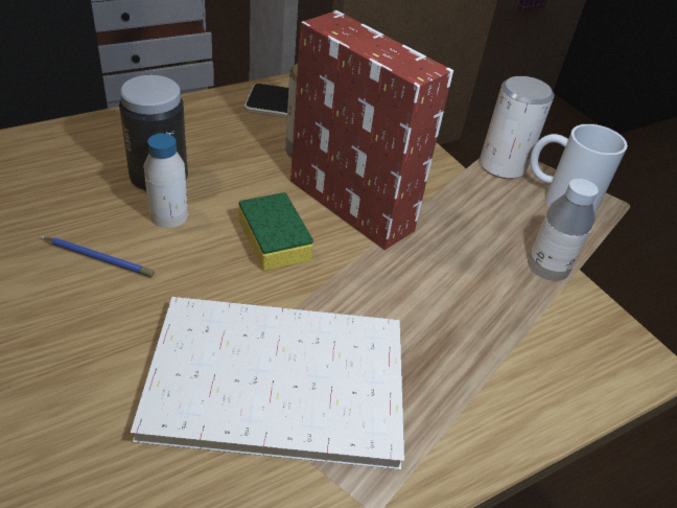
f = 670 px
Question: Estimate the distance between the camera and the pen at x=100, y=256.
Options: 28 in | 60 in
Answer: 28 in

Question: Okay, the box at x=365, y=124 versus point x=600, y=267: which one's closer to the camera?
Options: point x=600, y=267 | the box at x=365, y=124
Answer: the box at x=365, y=124

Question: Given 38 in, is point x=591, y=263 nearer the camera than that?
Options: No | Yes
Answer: No

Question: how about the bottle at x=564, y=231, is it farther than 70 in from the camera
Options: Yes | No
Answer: No

